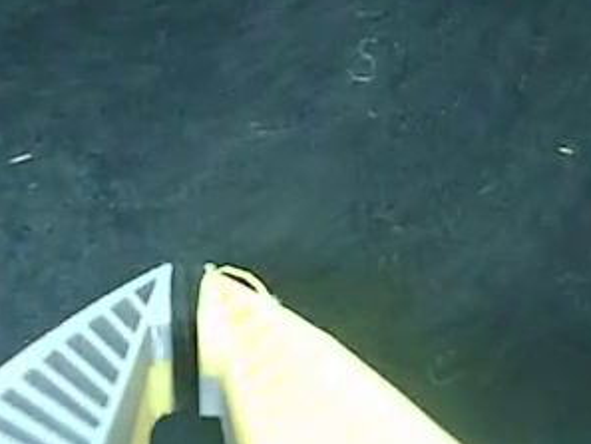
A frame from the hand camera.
The surface at (528, 168) is how far from the camera? In m, please. Number only.
0.13
The surface at (305, 130) is how far from the camera? In m, please. Number only.
0.13
The surface at (343, 8) is how far from the camera? In m, please. Number only.
0.13
